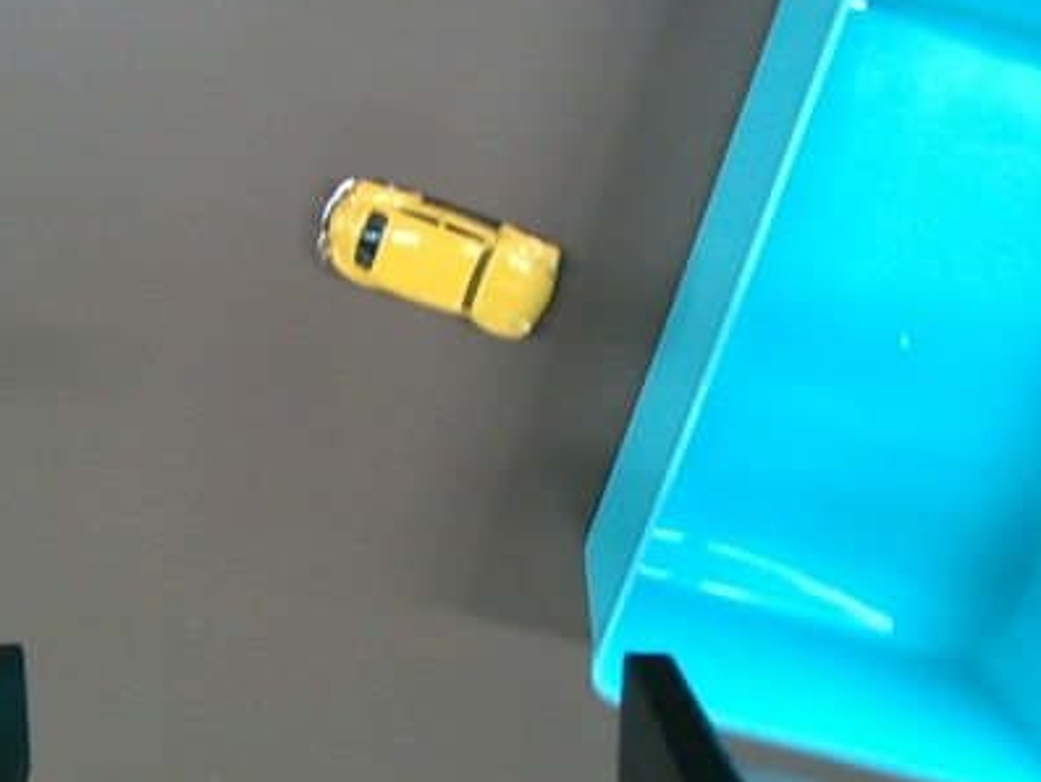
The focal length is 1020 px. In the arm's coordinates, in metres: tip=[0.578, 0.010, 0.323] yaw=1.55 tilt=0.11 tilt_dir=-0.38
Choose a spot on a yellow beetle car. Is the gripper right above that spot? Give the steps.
Yellow beetle car: pixel (436, 255)
Going straight down, the gripper lands at: (394, 293)
Error right in the picture ≈ 0.019 m
Error up in the picture ≈ 0.017 m
Picture right, in the arm's axes = (cos(yaw), sin(yaw)) = (cos(1.55), sin(1.55)) = (0.021, 1.000)
Picture up, in the arm's axes = (-sin(yaw), cos(yaw)) = (-1.000, 0.021)
Move = error right × picture right + error up × picture up = 0.019 × (0.021, 1.000) + 0.017 × (-1.000, 0.021) = (-0.017, 0.019) m
New position = tip + move = (0.578, 0.010) + (-0.017, 0.019) = (0.561, 0.029) m
Distance to move = √((-0.017)² + 0.019²) = 0.025 m
Lined up (within 0.02 m)? 0.025 ≥ 0.02, so no
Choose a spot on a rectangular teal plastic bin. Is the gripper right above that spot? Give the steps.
Rectangular teal plastic bin: pixel (913, 513)
Going straight down, the gripper lands at: (394, 293)
Error right in the picture ≈ 0.254 m
Error up in the picture ≈ -0.119 m
Picture right, in the arm's axes = (cos(yaw), sin(yaw)) = (cos(1.55), sin(1.55)) = (0.021, 1.000)
Picture up, in the arm's axes = (-sin(yaw), cos(yaw)) = (-1.000, 0.021)
Move = error right × picture right + error up × picture up = 0.254 × (0.021, 1.000) + (-0.119) × (-1.000, 0.021) = (0.124, 0.252) m
New position = tip + move = (0.578, 0.010) + (0.124, 0.252) = (0.702, 0.262) m
Distance to move = √(0.124² + 0.252²) = 0.281 m
Lined up (within 0.02 m)? 0.281 ≥ 0.02, so no
